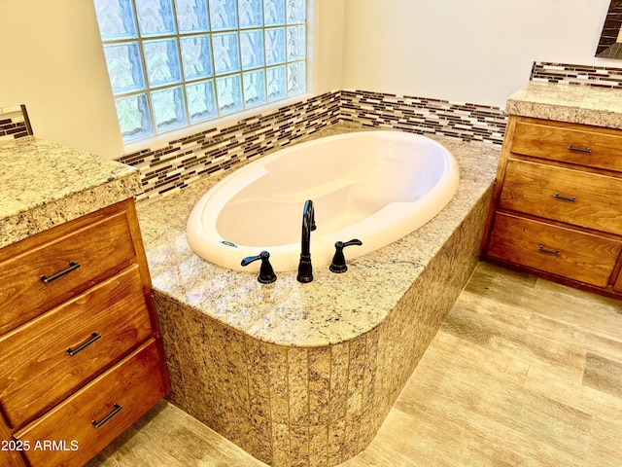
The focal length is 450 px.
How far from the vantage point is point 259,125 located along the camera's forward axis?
2.38 meters

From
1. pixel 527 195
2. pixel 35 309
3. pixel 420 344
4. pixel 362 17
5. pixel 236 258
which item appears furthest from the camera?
pixel 362 17

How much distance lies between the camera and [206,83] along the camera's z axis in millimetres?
2062

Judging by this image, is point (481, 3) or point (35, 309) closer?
point (35, 309)

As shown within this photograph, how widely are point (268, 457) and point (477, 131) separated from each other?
2087 millimetres

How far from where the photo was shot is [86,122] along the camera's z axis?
1597 mm

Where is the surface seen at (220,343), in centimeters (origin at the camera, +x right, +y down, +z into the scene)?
(-26, 32, 130)

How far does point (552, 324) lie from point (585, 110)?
0.93 m

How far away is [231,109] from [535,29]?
1594mm

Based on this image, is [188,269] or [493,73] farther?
[493,73]

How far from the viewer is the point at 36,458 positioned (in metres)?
1.15

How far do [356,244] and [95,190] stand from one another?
0.78m

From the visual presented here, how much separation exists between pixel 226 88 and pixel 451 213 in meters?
1.20

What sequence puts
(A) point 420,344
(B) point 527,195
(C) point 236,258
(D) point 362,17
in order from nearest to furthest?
1. (C) point 236,258
2. (A) point 420,344
3. (B) point 527,195
4. (D) point 362,17

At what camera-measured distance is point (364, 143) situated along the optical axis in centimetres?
265

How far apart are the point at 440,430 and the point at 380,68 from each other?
2.10 m

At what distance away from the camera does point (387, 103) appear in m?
2.85

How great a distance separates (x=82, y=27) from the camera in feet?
4.91

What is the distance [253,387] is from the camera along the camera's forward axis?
4.24ft

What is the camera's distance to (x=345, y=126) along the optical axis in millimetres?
2990

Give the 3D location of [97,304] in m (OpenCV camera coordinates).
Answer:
(-0.57, 0.19, 1.20)

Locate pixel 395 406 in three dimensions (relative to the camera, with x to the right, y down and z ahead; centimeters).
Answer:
(30, 62, 164)

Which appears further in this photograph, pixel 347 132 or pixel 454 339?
pixel 347 132
